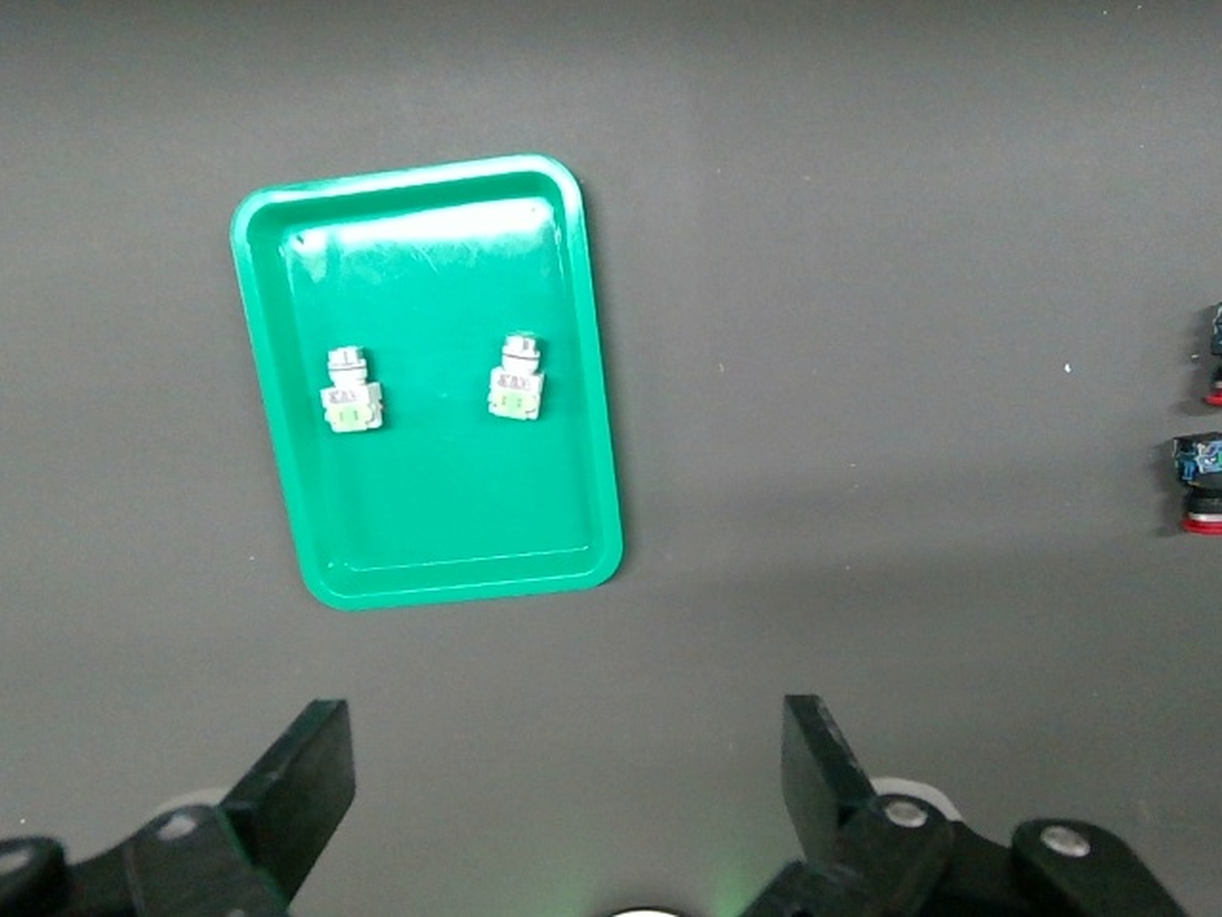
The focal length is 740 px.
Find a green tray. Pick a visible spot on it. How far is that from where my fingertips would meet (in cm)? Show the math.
Where the fingertips would meet: at (570, 746), depth ≈ 16.4 cm
Green tray: at (417, 266), depth ≈ 57.1 cm
Ahead = object depth − fingertip depth = 57.1 − 16.4 = 40.7 cm
Right of the fingertips ≈ -14.4 cm
Down from the fingertips ≈ -21.7 cm
Distance = √(ahead² + right² + down²) = √(40.7² + (-14.4)² + (-21.7)²) = 48.3 cm
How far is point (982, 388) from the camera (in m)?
0.576
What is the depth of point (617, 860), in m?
0.684
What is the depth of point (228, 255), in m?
0.574
